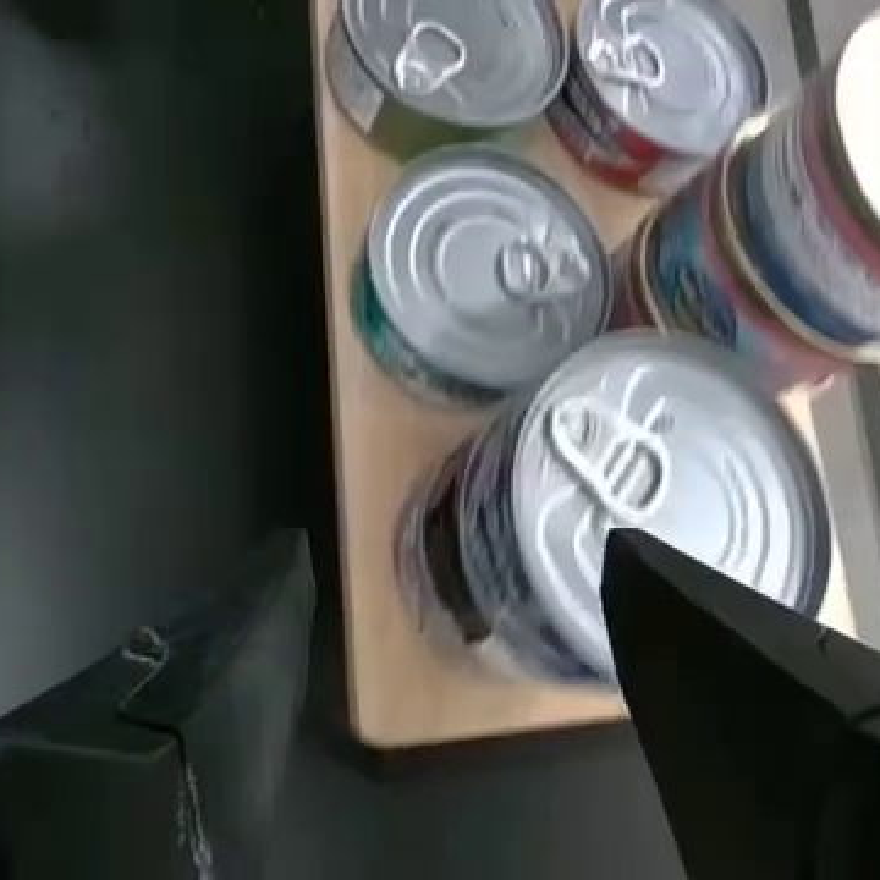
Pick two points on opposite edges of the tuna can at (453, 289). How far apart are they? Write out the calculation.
Physical span ≈ 8.8 cm
Edge pixels: (372, 355), (569, 197)
Span in the image = sqrt((569 - 372)^2 + (355 - 197)^2) = 253 px
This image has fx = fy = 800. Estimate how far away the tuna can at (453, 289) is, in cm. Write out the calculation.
Depth = focal length * physical span / span in the image = 800 * 8.8 / 253 = 27.8 cm
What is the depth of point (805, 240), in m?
0.202
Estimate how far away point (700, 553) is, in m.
0.180
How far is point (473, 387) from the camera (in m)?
0.248
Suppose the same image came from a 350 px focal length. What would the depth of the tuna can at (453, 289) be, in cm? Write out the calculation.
Depth = focal length * physical span / span in the image = 350 * 8.8 / 253 = 12.2 cm
